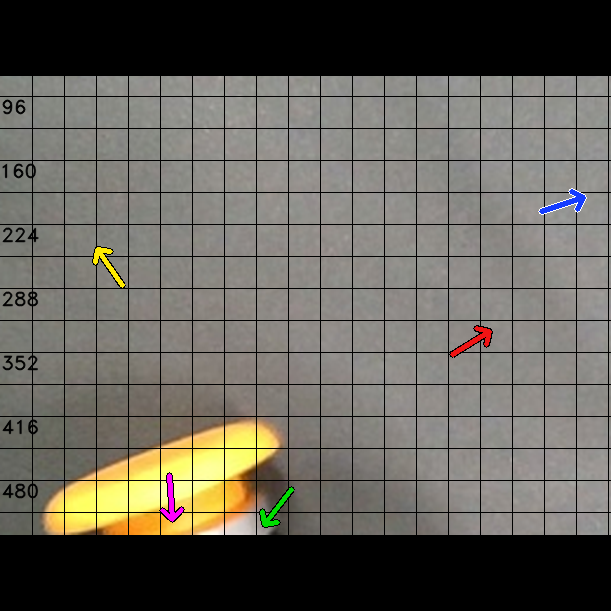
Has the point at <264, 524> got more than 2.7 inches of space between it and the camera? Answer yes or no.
Yes.
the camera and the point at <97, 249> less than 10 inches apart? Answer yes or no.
Yes.
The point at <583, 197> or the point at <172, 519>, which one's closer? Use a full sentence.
Out of the point at <172, 519> and the point at <583, 197>, closest to the camera is the point at <172, 519>.
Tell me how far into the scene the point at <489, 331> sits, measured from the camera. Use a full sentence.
From the lens, the point at <489, 331> is about 7 inches away.
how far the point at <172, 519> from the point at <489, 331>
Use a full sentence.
Taking depth into account, the point at <172, 519> and the point at <489, 331> are 3 inches apart.
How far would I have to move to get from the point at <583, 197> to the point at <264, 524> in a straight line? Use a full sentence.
Between the point at <583, 197> and the point at <264, 524>, the distance is 3 inches.
